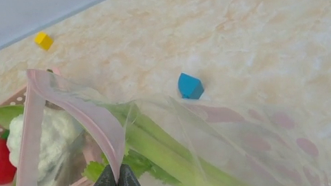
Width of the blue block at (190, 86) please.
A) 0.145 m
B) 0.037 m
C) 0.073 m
B) 0.037 m

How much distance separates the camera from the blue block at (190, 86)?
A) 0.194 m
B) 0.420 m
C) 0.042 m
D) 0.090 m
B) 0.420 m

